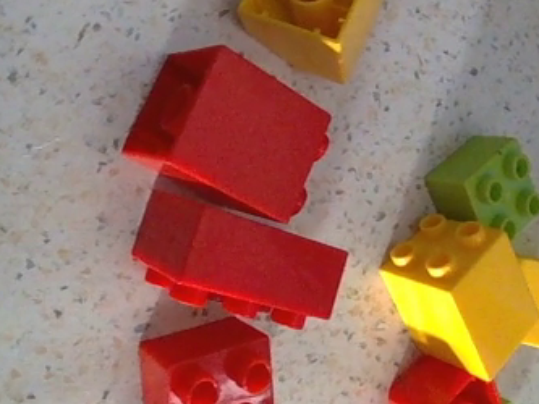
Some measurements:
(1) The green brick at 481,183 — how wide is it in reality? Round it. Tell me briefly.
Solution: Just about 3 centimetres.
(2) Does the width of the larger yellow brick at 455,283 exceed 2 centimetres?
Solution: yep
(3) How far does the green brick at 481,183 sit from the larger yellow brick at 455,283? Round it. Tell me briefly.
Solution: ~4 centimetres
